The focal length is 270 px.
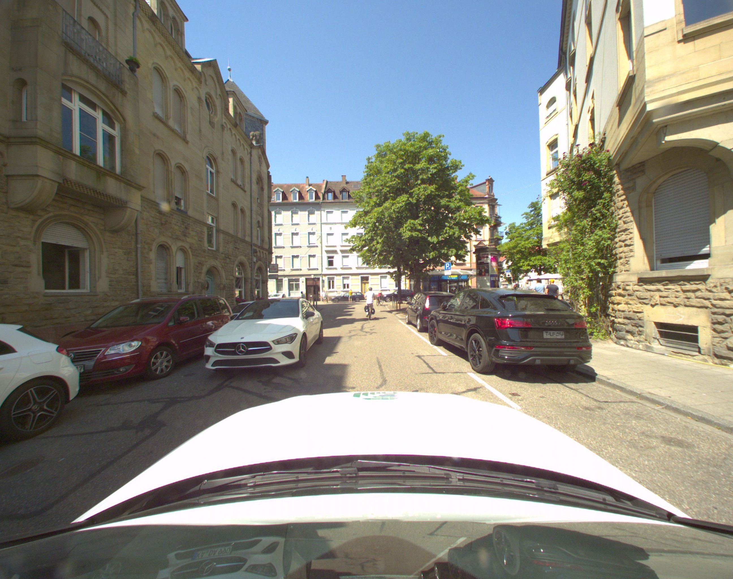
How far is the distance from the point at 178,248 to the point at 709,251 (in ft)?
56.5

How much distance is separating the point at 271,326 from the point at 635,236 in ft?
27.9

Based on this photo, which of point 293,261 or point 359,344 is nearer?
point 359,344

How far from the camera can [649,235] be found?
20.7 feet

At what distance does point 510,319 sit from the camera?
470cm

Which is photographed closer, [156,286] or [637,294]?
[637,294]

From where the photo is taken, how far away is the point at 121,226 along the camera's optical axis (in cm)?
926

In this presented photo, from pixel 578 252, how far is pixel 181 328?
1048 cm

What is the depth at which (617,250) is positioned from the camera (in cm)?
697

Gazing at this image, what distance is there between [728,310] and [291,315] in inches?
323

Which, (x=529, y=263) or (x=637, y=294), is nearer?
(x=637, y=294)

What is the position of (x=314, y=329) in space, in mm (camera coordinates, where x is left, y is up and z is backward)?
(1489, -1078, -7188)

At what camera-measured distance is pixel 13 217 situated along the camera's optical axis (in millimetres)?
6749

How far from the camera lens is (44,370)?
10.9 feet

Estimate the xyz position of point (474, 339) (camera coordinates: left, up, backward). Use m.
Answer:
(-2.07, -1.03, -5.53)

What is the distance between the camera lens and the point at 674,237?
586 cm

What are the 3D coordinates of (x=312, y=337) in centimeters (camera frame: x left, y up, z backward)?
(148, -124, -694)

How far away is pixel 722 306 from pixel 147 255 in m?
16.4

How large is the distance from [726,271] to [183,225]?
17.6 m

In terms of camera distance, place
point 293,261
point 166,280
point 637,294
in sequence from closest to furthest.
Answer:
point 637,294 < point 166,280 < point 293,261

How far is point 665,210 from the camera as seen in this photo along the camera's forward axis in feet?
19.8

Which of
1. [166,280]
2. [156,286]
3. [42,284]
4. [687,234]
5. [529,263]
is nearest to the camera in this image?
[687,234]

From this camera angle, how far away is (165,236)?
12.0 m
